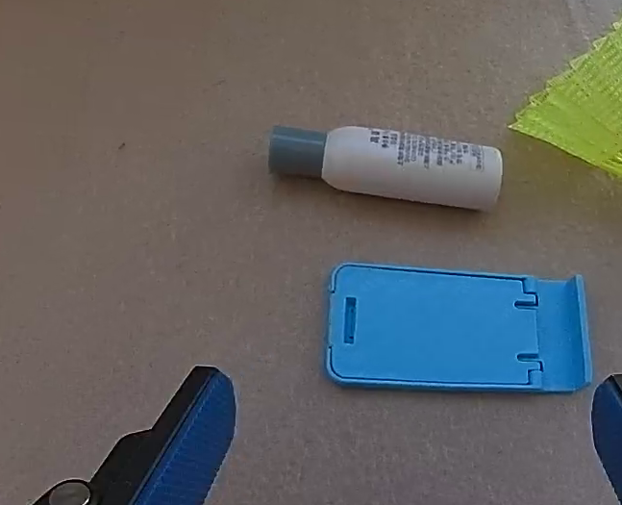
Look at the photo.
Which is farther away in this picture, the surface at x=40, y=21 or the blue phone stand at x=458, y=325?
the surface at x=40, y=21

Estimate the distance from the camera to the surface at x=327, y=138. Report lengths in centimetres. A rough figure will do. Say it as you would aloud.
eighteen centimetres

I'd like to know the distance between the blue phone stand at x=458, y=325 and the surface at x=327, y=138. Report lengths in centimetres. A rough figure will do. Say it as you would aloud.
seven centimetres

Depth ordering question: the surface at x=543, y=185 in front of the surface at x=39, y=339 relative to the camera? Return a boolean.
false

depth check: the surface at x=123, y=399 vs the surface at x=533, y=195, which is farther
the surface at x=533, y=195

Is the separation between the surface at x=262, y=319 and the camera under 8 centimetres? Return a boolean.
false

